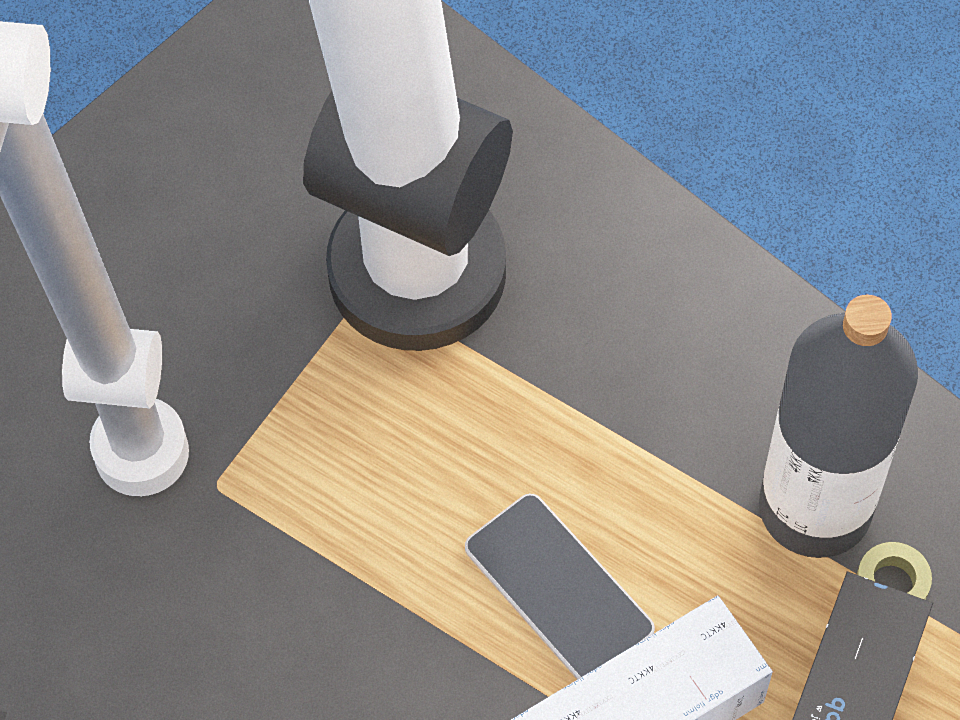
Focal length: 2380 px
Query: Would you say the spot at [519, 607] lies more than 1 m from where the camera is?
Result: yes
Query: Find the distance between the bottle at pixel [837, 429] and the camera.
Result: roughly 1.62 m
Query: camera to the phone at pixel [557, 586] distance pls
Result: roughly 1.80 m
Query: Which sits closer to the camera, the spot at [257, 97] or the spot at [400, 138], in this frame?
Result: the spot at [400, 138]
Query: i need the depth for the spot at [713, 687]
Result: roughly 1.70 m
